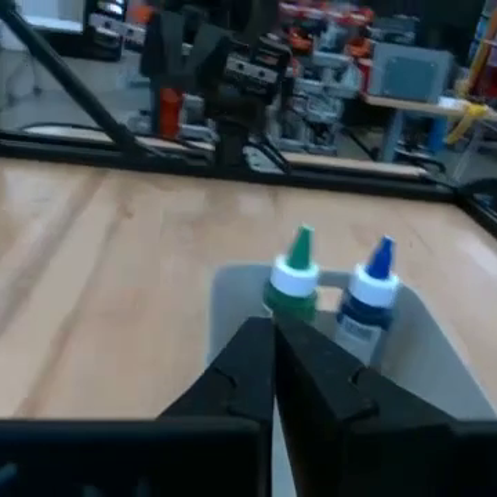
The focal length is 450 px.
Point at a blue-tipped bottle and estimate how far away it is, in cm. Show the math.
Position in the image: (369, 296)
Edge pixels: (345, 294), (392, 304)
Size in pixels = sqrt((392 - 345)^2 + (304 - 294)^2) = 48 px
Real size: about 2.8 cm
Depth = focal length * real size / size in pixels = 450 * 2.8 / 48 = 26.2 cm
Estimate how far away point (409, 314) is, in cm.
29.5
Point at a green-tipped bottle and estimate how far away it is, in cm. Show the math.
Position in the image: (289, 290)
Edge pixels: (272, 270), (317, 275)
Size in pixels = sqrt((317 - 272)^2 + (275 - 270)^2) = 45 px
Real size: about 2.7 cm
Depth = focal length * real size / size in pixels = 450 * 2.7 / 45 = 27.0 cm
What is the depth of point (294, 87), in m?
2.117
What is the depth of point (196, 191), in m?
0.625
